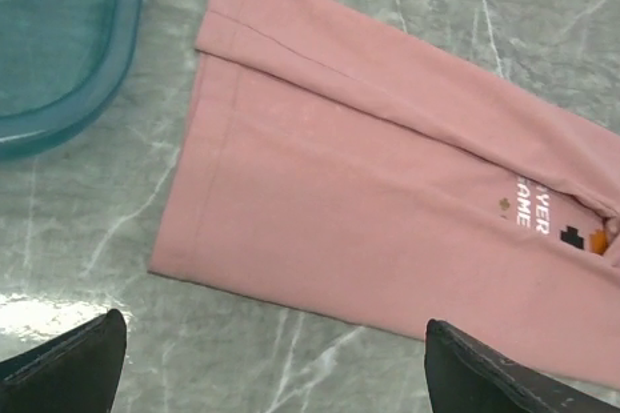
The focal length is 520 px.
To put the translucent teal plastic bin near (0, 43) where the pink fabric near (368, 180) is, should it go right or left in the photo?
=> right
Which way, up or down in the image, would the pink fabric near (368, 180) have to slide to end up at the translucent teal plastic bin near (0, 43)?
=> up
